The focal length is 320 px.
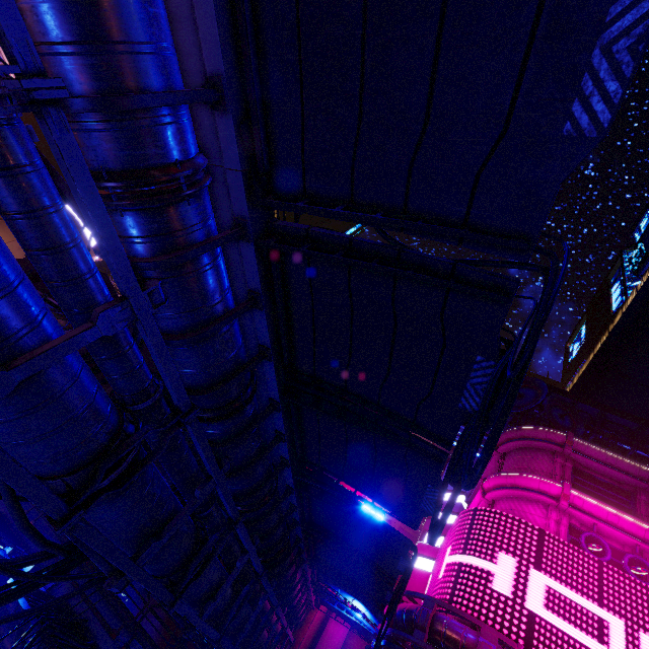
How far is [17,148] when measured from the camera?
3.75m

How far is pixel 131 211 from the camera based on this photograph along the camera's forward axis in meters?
4.56

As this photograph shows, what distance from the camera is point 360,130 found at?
436 cm

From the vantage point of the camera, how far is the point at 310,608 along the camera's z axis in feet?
75.9

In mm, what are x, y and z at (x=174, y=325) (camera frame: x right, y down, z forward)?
(-2686, 9, 5828)

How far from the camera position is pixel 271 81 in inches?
179

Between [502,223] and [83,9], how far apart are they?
16.8 feet

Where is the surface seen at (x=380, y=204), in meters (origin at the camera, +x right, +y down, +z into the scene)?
(0.83, -1.77, 4.77)

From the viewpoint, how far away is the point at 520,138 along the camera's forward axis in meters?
3.47

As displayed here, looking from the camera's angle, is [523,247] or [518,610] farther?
[518,610]

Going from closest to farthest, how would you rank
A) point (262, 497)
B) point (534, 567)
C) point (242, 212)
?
point (242, 212), point (262, 497), point (534, 567)

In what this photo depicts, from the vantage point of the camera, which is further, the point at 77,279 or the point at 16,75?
the point at 77,279

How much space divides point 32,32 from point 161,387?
17.9 feet

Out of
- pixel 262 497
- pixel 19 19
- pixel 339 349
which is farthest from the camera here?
pixel 262 497

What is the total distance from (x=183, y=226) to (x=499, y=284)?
15.3ft

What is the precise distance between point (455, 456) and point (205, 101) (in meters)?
6.24

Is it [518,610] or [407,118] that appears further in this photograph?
[518,610]

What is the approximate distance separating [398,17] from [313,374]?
653 cm

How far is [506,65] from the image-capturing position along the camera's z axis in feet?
10.6

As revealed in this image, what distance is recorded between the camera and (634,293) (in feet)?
225

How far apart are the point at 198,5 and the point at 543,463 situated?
31.2m

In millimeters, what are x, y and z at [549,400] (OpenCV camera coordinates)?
(19619, 6599, 28344)

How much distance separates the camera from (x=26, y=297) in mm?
3859
